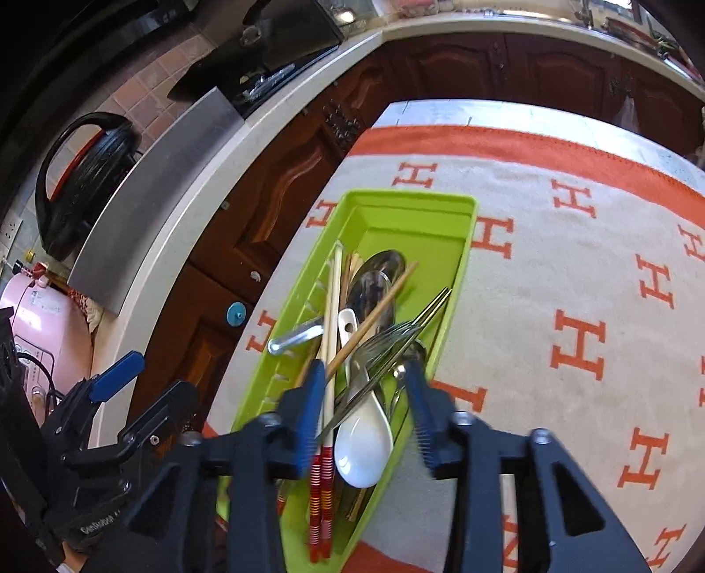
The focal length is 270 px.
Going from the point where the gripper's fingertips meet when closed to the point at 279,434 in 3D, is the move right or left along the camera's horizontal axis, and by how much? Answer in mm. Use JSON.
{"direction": "left", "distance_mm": 29}

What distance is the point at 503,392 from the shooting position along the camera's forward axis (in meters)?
0.160

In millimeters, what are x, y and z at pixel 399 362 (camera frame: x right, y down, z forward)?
(24, 42, 182)

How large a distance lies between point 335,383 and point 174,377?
0.275 metres

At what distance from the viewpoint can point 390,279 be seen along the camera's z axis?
0.199 meters

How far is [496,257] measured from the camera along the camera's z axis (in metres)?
0.202

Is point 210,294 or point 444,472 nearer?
point 444,472

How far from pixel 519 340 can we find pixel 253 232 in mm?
386

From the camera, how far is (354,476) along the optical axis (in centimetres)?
14.8

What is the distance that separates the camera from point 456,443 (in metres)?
0.072

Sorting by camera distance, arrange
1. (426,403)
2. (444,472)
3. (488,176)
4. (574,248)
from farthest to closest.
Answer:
(488,176), (574,248), (426,403), (444,472)

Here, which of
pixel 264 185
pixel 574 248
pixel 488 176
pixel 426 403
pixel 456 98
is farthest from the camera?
pixel 456 98

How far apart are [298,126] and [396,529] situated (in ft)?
1.830

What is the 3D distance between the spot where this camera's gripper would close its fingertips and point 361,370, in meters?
0.053

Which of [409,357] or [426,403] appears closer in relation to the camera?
[426,403]

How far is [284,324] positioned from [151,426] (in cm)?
12.5

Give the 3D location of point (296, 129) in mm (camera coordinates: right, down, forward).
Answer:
(-121, -305, 395)

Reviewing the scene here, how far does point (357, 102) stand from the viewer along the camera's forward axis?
0.524 metres

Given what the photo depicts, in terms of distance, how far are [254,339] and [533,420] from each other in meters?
0.257

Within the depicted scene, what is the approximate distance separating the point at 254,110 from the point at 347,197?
343 mm

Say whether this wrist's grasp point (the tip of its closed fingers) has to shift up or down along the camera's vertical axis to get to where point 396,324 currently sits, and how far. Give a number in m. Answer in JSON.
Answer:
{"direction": "up", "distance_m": 0.021}

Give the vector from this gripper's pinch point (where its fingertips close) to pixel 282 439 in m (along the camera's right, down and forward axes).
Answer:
(-0.028, 0.007, -0.053)

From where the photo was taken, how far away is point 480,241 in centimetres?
21.4

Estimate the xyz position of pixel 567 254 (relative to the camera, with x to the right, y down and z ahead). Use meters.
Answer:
(0.170, -0.040, 0.178)

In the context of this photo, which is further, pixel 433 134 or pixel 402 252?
pixel 433 134

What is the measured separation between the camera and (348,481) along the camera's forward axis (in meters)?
0.146

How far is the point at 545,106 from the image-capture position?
516 millimetres
